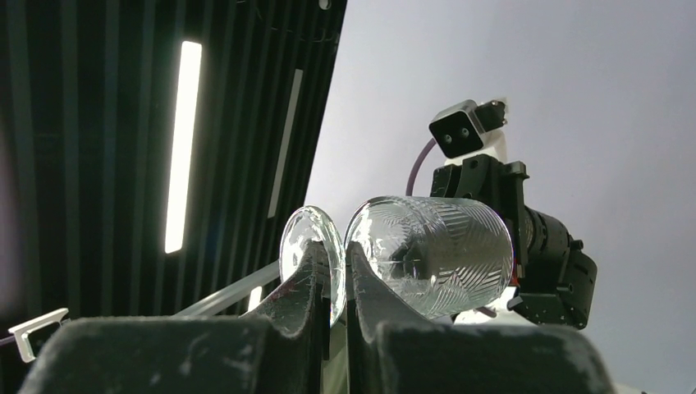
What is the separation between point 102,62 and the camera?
57.03 inches

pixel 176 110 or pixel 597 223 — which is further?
pixel 176 110

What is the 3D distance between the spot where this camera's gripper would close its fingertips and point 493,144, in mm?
217

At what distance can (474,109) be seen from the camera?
30.8 centimetres

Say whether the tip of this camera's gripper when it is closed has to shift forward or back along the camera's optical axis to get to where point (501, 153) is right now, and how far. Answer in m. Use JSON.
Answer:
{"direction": "forward", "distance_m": 0.161}

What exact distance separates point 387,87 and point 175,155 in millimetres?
1484

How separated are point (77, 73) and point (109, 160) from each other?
40.0 cm

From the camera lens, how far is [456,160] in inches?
13.16

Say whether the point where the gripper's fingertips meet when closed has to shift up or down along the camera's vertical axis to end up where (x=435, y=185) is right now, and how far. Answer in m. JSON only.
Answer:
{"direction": "up", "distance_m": 0.033}

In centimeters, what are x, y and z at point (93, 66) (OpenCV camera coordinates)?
(-103.7, -54.4, 143.0)

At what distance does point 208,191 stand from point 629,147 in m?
2.100

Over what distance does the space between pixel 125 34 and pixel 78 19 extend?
17.7 centimetres

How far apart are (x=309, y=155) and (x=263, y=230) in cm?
72.4

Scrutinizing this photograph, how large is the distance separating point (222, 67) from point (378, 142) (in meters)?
1.452

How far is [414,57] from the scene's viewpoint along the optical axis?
0.787m

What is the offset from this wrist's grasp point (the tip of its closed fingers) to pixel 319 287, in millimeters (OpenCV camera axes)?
(-4, 3, -55)

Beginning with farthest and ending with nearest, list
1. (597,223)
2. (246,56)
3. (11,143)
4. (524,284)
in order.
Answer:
(246,56) → (11,143) → (597,223) → (524,284)

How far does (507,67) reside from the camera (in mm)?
704

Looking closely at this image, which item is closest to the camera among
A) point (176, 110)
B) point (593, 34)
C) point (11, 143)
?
point (593, 34)

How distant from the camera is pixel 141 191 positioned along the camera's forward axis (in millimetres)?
1827

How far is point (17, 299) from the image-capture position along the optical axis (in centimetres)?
153.0

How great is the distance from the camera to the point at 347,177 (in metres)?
0.933

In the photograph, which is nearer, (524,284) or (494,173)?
(494,173)

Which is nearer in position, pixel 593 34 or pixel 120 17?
pixel 593 34

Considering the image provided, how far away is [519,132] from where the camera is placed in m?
0.718

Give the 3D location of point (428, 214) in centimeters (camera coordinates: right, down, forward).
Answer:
(4.0, 0.7, 17.4)

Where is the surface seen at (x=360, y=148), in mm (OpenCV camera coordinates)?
(31, -129, 899)
